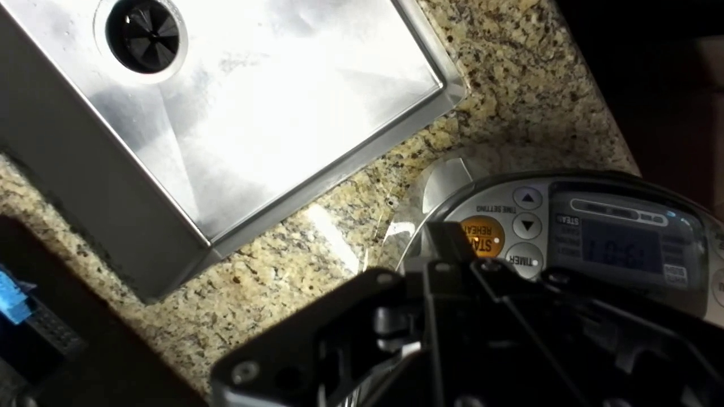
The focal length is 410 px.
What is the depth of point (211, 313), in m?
0.430
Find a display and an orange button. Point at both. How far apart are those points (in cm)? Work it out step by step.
Display: at (622, 246), depth ≈ 22.2 cm
Orange button: at (481, 226), depth ≈ 22.0 cm
Offset across the image ≈ 7.6 cm
Depth offset = 22.2 − 22.0 = 0.2 cm
Straight-line distance = √(offset across the image² + depth offset²) = √(7.6² + 0.2²) = 7.6 cm
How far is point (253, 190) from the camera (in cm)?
54.6
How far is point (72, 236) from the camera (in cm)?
40.8
